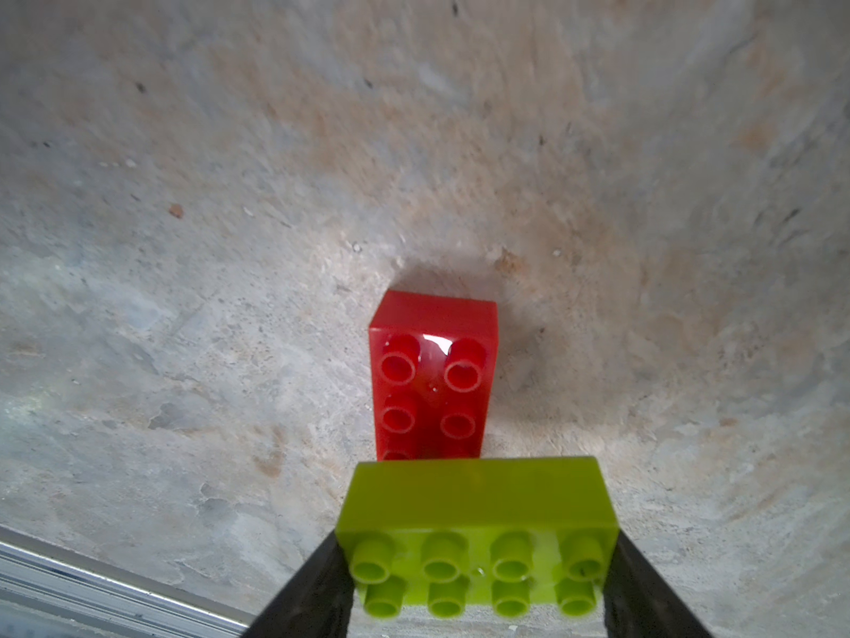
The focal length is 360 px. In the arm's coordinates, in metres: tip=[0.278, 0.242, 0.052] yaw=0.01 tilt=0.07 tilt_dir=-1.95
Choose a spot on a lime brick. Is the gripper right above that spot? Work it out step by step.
Lime brick: at (455, 532)
Going straight down, the gripper lands at: (472, 541)
Error right in the image ≈ -0.003 m
Error up in the image ≈ 0.017 m
Image right, in the arm's axes = (cos(yaw), sin(yaw)) = (cos(0.01), sin(0.01)) = (1.000, 0.010)
Image up, in the arm's axes = (-sin(yaw), cos(yaw)) = (-0.010, 1.000)
Move = error right × image right + error up × image up = -0.003 × (1.000, 0.010) + 0.017 × (-0.010, 1.000) = (-0.003, 0.017) m
Target = tip + move = (0.278, 0.242) + (-0.003, 0.017) = (0.275, 0.259) m
Length of the move = √((-0.003)² + 0.017²) = 0.017 m
Lined up (within 0.02 m)? 0.017 < 0.02, so yes
